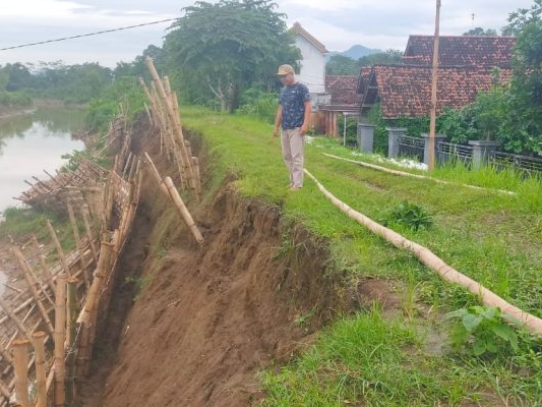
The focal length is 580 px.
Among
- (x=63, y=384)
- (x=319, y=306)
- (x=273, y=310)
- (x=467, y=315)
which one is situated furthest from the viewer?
(x=63, y=384)

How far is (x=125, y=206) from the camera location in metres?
11.2

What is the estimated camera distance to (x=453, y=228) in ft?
17.8

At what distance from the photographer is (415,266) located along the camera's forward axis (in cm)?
438

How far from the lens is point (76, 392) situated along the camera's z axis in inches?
300

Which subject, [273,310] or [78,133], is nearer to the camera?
[273,310]

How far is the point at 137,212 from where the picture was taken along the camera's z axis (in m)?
13.1

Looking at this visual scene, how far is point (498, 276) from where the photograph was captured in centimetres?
399

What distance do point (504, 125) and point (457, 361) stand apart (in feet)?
35.4

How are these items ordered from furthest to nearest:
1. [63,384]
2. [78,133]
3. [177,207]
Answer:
[78,133]
[177,207]
[63,384]

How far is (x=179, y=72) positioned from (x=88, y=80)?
54.5 metres

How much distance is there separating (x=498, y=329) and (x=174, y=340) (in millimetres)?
4840

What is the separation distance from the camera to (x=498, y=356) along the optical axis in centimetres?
301

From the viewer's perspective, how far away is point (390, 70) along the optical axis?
20278 mm

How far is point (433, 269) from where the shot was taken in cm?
417

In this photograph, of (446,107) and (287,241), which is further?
(446,107)

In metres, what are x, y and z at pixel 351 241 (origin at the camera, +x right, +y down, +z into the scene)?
(0.72, 0.34, 5.17)

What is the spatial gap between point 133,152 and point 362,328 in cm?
1888

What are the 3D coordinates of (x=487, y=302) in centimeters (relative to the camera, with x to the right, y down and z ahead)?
(132, 60, 349)

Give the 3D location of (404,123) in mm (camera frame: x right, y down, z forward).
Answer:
(4492, -2691, 19485)

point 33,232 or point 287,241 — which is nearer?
point 287,241

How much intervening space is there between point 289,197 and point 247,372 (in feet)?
9.97

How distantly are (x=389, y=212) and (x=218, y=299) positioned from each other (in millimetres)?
2369
